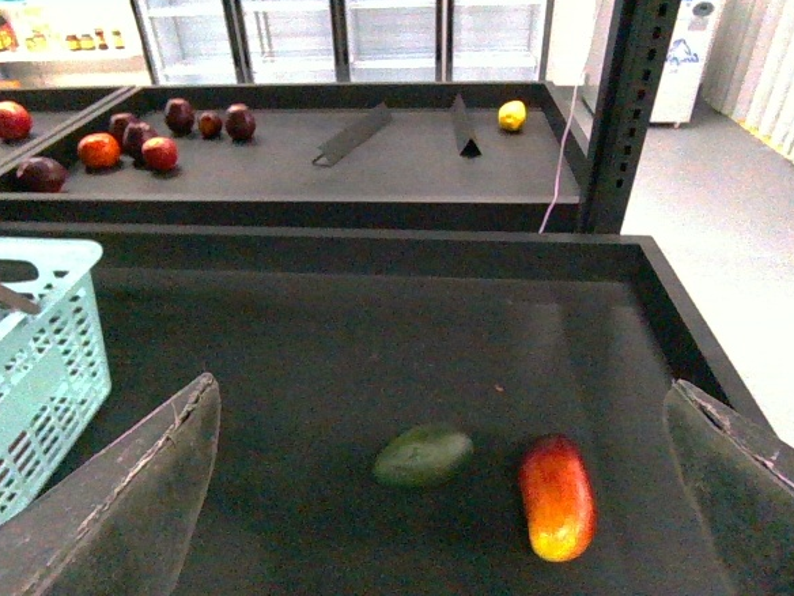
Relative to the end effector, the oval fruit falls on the right.
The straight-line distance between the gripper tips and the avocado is forty-three centimetres.
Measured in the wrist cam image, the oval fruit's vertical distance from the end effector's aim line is thirty-two centimetres down.
